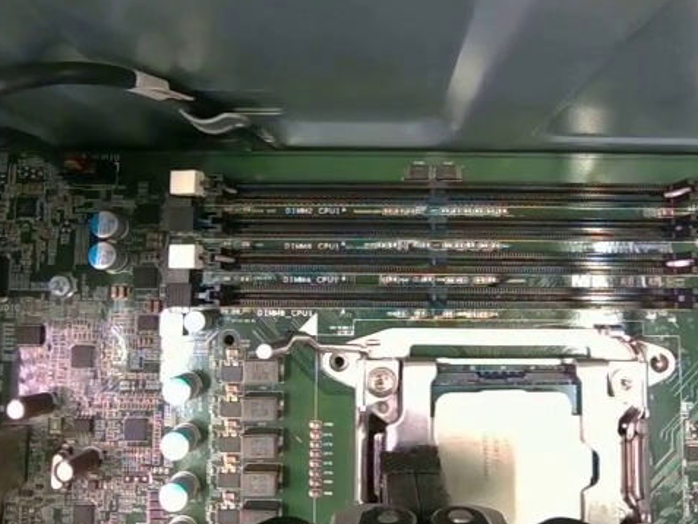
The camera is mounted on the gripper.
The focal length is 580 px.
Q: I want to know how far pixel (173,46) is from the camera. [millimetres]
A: I'd say 117 mm.
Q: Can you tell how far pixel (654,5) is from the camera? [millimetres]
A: About 89 mm from the camera.
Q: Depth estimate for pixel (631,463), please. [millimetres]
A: Estimated at 160 mm.
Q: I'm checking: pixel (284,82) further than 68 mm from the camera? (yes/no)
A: yes
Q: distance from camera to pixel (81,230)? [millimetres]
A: Roughly 177 mm from the viewpoint.
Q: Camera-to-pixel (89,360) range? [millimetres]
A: Roughly 174 mm from the viewpoint.
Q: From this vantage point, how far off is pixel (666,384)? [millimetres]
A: 167 mm from the camera.
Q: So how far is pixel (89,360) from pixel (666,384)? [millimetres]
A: The distance is about 170 mm.
